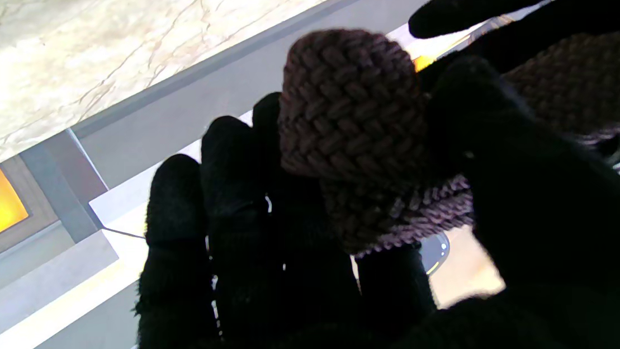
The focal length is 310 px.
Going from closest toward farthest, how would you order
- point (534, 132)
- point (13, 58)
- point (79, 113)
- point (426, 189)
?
point (534, 132)
point (426, 189)
point (13, 58)
point (79, 113)

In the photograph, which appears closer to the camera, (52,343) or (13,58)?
(13,58)

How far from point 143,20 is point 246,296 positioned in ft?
0.81

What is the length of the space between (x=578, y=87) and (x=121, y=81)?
0.36 metres

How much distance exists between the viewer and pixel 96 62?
0.859 ft

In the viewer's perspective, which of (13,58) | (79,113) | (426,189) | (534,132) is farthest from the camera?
(79,113)

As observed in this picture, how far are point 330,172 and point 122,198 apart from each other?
1.120 feet

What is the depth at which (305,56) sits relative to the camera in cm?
8.3

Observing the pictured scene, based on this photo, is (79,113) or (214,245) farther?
(79,113)

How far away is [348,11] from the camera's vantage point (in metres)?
0.44

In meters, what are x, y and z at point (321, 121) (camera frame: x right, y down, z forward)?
(0.003, -0.014, 0.081)

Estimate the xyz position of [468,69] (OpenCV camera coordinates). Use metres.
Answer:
(0.040, -0.027, 0.075)

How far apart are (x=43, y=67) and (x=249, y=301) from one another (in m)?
0.26

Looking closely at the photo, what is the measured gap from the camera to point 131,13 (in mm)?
228

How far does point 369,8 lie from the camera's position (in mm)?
447

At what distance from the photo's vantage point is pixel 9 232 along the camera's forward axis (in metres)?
0.32

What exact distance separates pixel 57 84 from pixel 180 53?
0.12 metres

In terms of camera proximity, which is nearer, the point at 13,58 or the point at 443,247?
the point at 13,58

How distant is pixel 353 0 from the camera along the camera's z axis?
1.455ft

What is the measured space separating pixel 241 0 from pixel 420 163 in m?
0.29

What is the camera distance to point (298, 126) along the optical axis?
8.5 cm

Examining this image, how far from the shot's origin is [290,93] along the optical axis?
86 mm

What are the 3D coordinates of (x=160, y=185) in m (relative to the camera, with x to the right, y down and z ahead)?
(-0.051, 0.004, 0.107)
